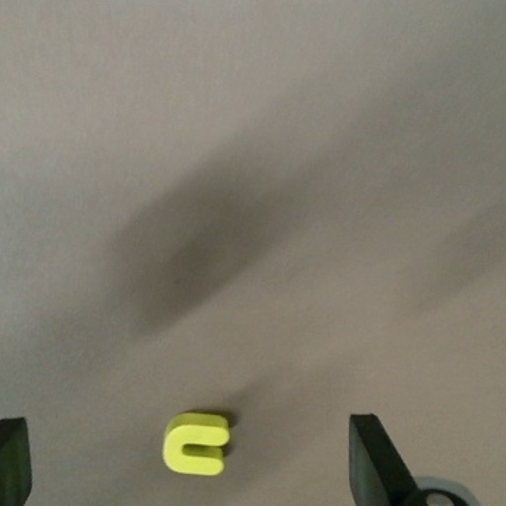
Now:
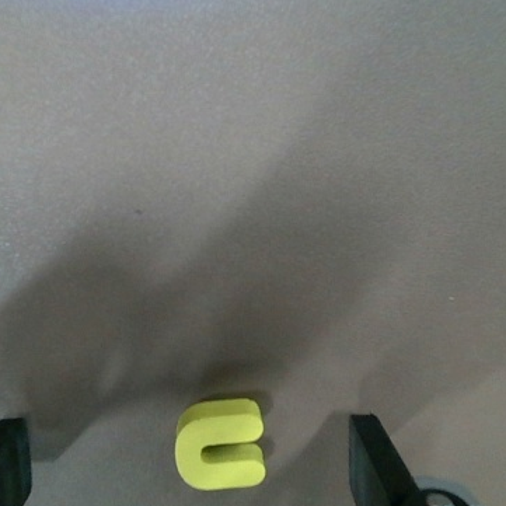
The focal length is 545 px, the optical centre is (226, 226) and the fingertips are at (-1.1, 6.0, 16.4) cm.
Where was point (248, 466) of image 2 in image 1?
[212, 461]
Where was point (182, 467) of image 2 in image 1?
[167, 456]
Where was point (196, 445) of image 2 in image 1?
[179, 442]
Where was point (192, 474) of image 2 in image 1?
[173, 461]
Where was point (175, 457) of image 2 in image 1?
[163, 448]
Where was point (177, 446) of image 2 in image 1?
[165, 443]
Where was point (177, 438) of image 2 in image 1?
[166, 437]
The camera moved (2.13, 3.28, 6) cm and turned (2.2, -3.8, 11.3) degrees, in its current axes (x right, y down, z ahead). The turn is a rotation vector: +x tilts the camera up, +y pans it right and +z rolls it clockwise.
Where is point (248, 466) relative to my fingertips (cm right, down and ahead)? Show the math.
Match in image 1: (212, 461)
Lens distortion: small
Corrected for the turn = (212, 461) rotated by (-2.2, 3.8, -11.3) degrees = (297, 482)
Parallax in x = 297 - 248 = 49 px
Pixels from centre = 297 - 226 = 71 px
Depth = (focal length × move right - pixels from centre × move ahead) / parallax = (545 × 2.13 - 71 × 6) / 49 = (1160.85 - 426) / 49 = 734.85 / 49 = 15.0 cm
Right of the camera = (x - centre x) × depth / focal length = (248 - 226) × 15.0 / 545 = 0.6 cm
Down from the camera = (y - centre y) × depth / focal length = (466 - 226) × 15.0 / 545 = 6.6 cm
Offset = (right, down, depth) - fingertips = (0.6, 6.6, 15.0) - (-1.1, 6.0, 16.4) = (1.7, 0.6, -1.4) cm
If I closed now, would that point be between the fingertips? yes
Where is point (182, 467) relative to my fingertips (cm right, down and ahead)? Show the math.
Match in image 1: (167, 456)
Lens distortion: small
Corrected for the turn = (167, 456) rotated by (-2.2, 3.8, -11.3) degrees = (251, 484)
Parallax in x = 251 - 182 = 69 px
Pixels from centre = 251 - 226 = 25 px
Depth = (focal length × move right - pixels from centre × move ahead) / parallax = (545 × 2.13 - 25 × 6) / 69 = (1160.85 - 150) / 69 = 1010.85 / 69 = 14.7 cm
Right of the camera = (x - centre x) × depth / focal length = (182 - 226) × 14.7 / 545 = -1.2 cm
Down from the camera = (y - centre y) × depth / focal length = (467 - 226) × 14.7 / 545 = 6.5 cm
Offset = (right, down, depth) - fingertips = (-1.2, 6.5, 14.7) - (-1.1, 6.0, 16.4) = (-0.1, 0.5, -1.7) cm
If I closed now, would that point be between the fingertips? yes
